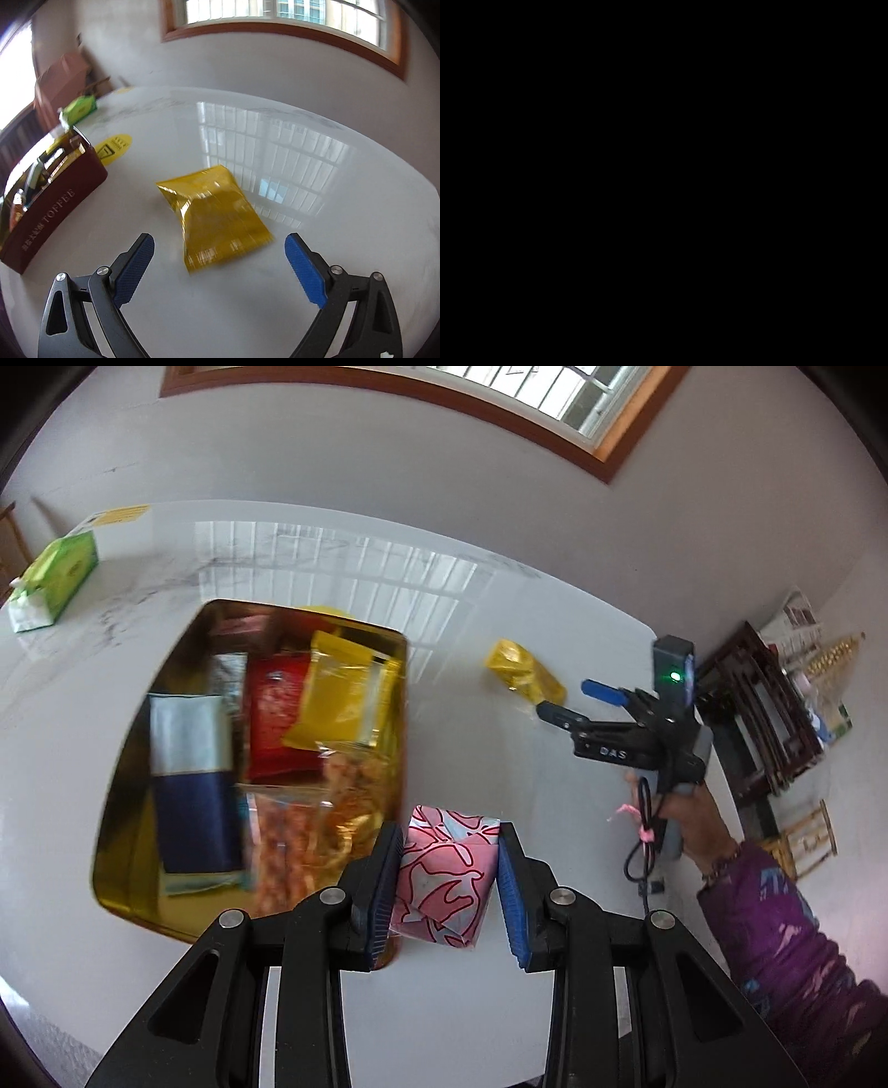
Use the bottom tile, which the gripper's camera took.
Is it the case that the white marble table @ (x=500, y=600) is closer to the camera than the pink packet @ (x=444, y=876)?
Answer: no
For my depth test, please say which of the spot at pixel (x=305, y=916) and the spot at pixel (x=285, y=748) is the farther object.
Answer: The more distant is the spot at pixel (x=285, y=748).
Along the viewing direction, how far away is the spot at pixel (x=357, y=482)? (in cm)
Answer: Looks like 79.9 centimetres.
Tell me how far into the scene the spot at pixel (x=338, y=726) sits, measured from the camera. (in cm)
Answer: That's 22.3 centimetres.
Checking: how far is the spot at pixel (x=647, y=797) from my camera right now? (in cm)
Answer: The spot at pixel (x=647, y=797) sits about 26.1 centimetres away.
